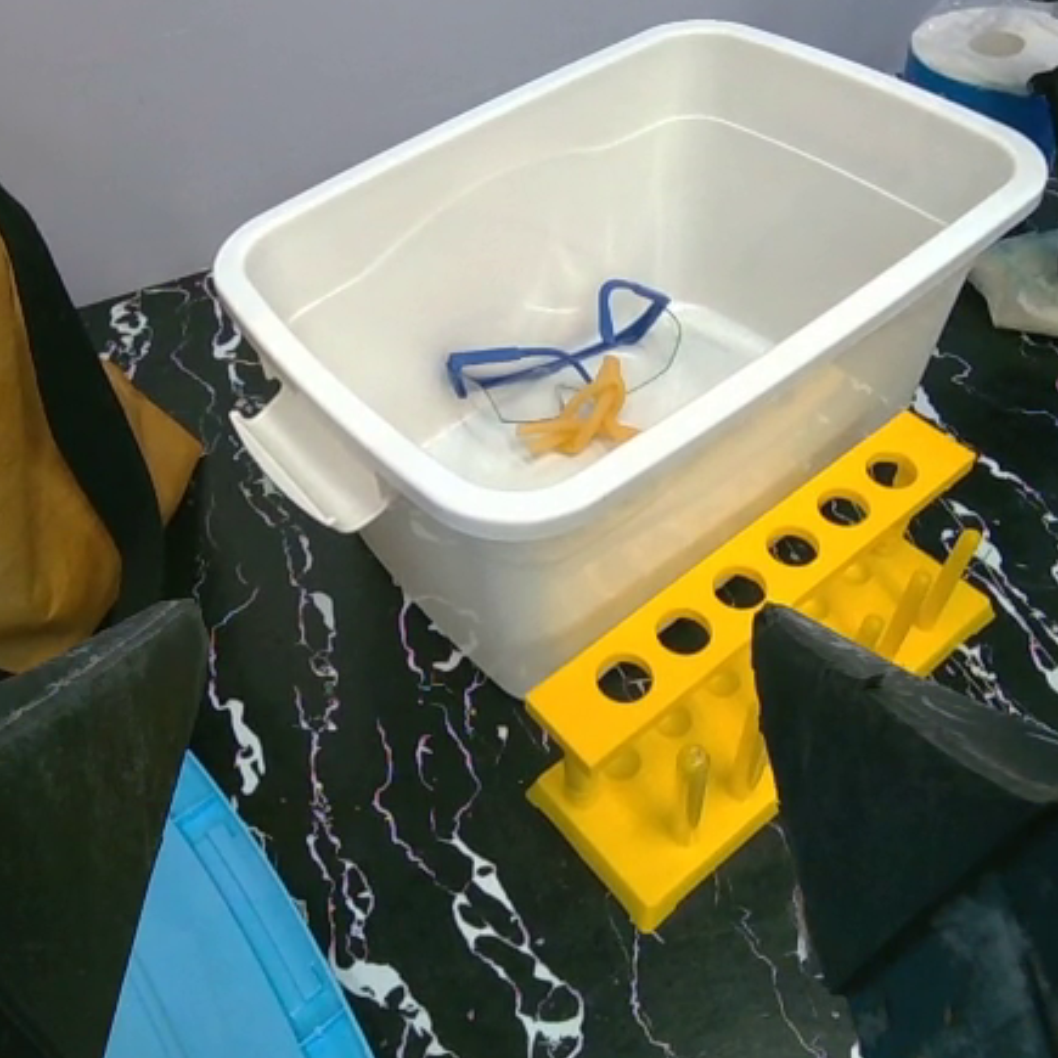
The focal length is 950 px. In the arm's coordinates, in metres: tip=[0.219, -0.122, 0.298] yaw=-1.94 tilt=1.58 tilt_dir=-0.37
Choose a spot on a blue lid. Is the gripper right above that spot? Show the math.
Blue lid: pixel (229, 978)
Spot straight below the gripper: (550, 1035)
Gap right in the image ~ -0.129 m
Gap up in the image ~ 0.020 m
Image right, in the arm's axes = (cos(yaw), sin(yaw)) = (cos(-1.94), sin(-1.94)) = (-0.361, -0.933)
Image up, in the arm's axes = (-sin(yaw), cos(yaw)) = (0.933, -0.361)
Move = gap right * image right + gap up * image up = -0.129 * (-0.361, -0.933) + 0.020 * (0.933, -0.361) = (0.065, 0.113) m
Goal = tip + move = (0.219, -0.122) + (0.065, 0.113) = (0.284, -0.009) m
Distance to move = sqrt(0.065**2 + 0.113**2) = 0.130 m
Lined up (within 0.02 m)? 0.130 >= 0.02, so no
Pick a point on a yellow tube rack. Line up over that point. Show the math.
Yellow tube rack: pixel (657, 794)
Spot straight below the gripper: (550, 1035)
Gap right in the image ~ 0.051 m
Gap up in the image ~ 0.090 m
Image right, in the arm's axes = (cos(yaw), sin(yaw)) = (cos(-1.94), sin(-1.94)) = (-0.361, -0.933)
Image up, in the arm's axes = (-sin(yaw), cos(yaw)) = (0.933, -0.361)
Move = gap right * image right + gap up * image up = 0.051 * (-0.361, -0.933) + 0.090 * (0.933, -0.361) = (0.066, -0.080) m
Goal = tip + move = (0.219, -0.122) + (0.066, -0.080) = (0.285, -0.202) m
Distance to move = sqrt(0.066**2 + (-0.080)**2) = 0.104 m
Lined up already (within 0.02 m)? 0.104 >= 0.02, so no
